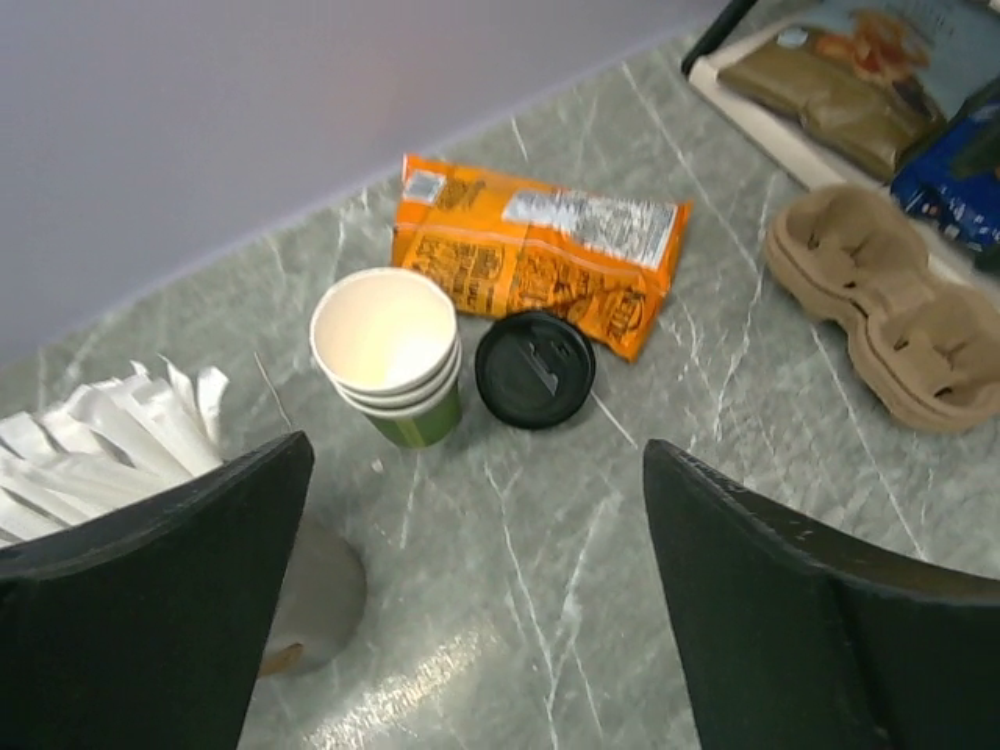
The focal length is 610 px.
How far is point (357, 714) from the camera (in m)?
0.408
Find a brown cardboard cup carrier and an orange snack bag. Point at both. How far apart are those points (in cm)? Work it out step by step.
Brown cardboard cup carrier: pixel (846, 250), depth ≈ 52.2 cm
Orange snack bag: pixel (508, 242), depth ≈ 52.4 cm
Gap in the image plane ≈ 29.0 cm
Depth gap = 52.4 - 52.2 = 0.2 cm
Total distance = √(gap in the image plane² + depth gap²) = √(29.0² + 0.2²) = 29.0 cm
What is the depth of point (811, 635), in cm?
7.0
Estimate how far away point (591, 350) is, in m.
0.481
